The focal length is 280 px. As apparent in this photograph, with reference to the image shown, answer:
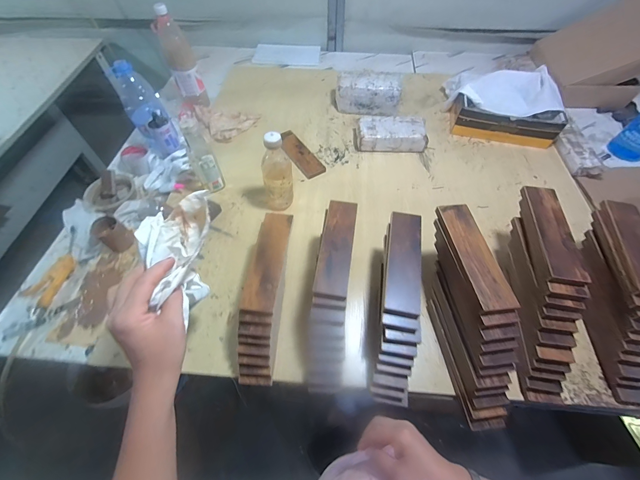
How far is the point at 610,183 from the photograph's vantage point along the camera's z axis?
2.791 ft

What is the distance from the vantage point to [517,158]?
0.909 m

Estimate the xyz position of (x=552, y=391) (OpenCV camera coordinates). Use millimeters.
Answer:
(420, 274, 512)

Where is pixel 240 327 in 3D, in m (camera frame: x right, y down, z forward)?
(-0.143, 0.158, 0.511)

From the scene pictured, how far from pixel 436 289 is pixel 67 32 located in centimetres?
183.4

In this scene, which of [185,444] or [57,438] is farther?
[57,438]

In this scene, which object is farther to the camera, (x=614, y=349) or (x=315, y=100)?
(x=315, y=100)

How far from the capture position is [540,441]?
125.1 centimetres

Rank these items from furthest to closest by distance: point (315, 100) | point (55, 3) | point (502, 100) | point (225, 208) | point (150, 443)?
point (55, 3) → point (315, 100) → point (502, 100) → point (225, 208) → point (150, 443)

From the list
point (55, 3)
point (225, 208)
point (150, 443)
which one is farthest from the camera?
point (55, 3)

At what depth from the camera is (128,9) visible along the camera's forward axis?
1278 mm

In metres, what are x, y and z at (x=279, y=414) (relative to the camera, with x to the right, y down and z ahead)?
(-0.184, 0.781, 1.271)

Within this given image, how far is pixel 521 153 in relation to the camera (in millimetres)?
923

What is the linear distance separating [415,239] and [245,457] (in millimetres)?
1229

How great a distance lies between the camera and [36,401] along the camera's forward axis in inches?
50.57

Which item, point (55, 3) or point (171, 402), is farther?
point (55, 3)

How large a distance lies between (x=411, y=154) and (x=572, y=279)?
0.567 metres

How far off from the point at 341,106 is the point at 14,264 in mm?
1897

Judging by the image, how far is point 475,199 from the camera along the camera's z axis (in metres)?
0.812

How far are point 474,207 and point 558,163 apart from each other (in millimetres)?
368

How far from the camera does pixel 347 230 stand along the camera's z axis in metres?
0.574

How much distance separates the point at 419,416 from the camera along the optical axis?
1.285m

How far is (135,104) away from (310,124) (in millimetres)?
529
